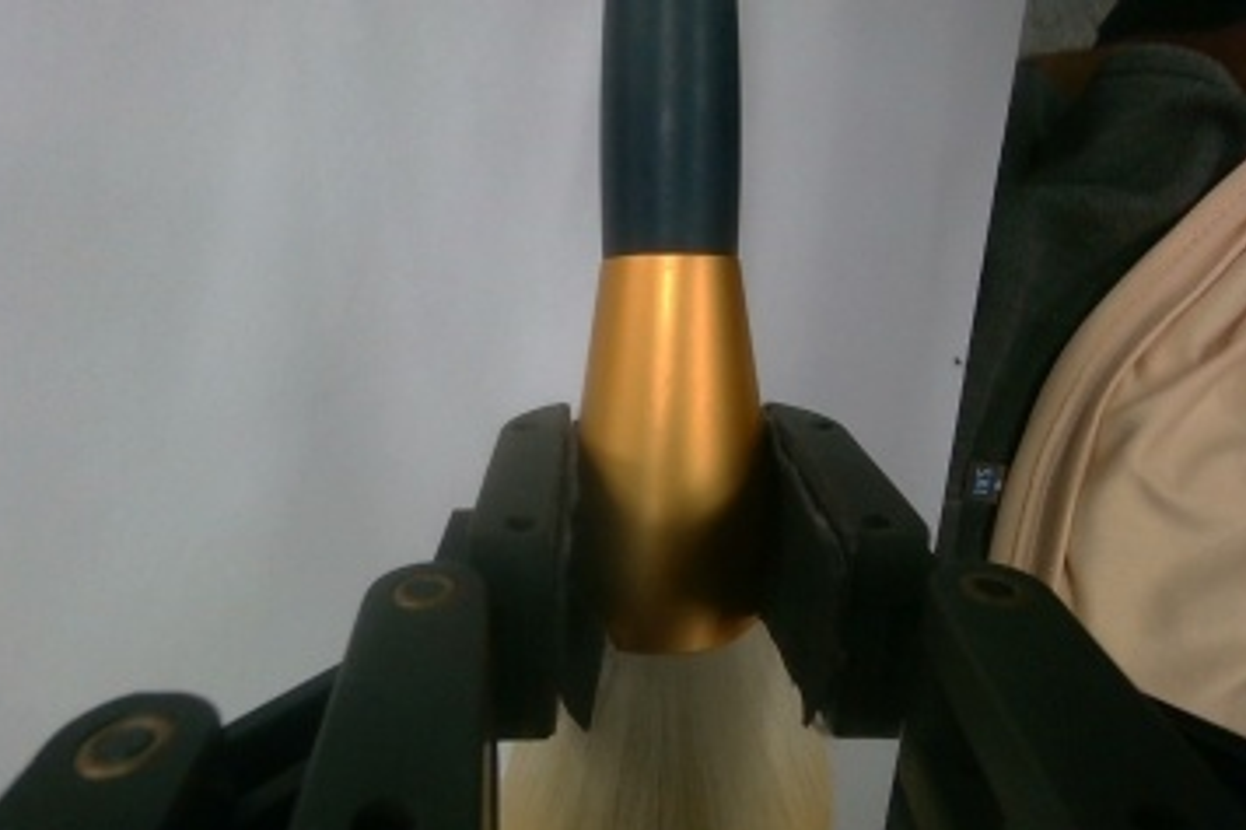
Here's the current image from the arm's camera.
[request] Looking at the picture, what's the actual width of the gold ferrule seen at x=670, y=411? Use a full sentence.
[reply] Side to side, the width of the gold ferrule seen at x=670, y=411 is about 19 mm.
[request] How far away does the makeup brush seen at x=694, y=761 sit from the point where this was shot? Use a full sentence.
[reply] The z-distance from the camera to the makeup brush seen at x=694, y=761 is 77 mm.
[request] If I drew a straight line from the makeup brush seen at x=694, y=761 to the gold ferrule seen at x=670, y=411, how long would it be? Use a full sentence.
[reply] The real-world distance between the makeup brush seen at x=694, y=761 and the gold ferrule seen at x=670, y=411 is approximately 36 mm.
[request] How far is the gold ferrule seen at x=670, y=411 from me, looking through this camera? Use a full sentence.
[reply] The gold ferrule seen at x=670, y=411 is at a depth of 80 mm.
